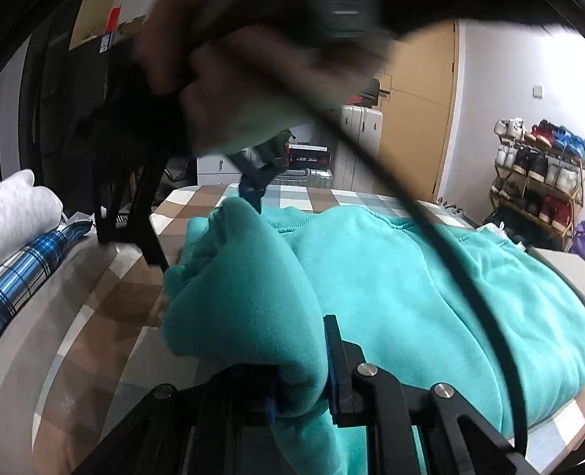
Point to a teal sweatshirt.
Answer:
[405,293]

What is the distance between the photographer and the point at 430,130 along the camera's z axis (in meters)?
1.602

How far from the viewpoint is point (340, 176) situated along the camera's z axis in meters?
1.312

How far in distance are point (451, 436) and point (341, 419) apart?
3.3cm

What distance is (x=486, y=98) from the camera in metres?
1.174

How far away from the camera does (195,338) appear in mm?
72

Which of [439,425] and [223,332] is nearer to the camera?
[439,425]

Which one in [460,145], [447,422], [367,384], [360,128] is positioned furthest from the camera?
[460,145]

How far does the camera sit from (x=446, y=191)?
1.790 m

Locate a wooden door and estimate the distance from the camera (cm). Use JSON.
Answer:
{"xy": [422, 117], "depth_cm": 155.9}

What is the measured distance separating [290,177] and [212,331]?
1.106 m

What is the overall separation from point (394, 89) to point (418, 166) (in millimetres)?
630

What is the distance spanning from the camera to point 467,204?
1.541 metres

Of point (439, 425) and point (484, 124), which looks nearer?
point (439, 425)

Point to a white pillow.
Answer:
(10, 211)

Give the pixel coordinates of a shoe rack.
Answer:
(540, 166)

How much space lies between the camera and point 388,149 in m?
1.680

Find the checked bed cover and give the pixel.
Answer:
(112,293)

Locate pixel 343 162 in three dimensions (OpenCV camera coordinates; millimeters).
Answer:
(262, -398, 1276)

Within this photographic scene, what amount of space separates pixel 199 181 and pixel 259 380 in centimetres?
138.8

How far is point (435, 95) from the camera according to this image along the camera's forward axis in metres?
1.464

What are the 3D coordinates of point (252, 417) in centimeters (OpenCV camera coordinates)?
(-1.3, 5.3, 6.1)

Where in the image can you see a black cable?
(454, 262)
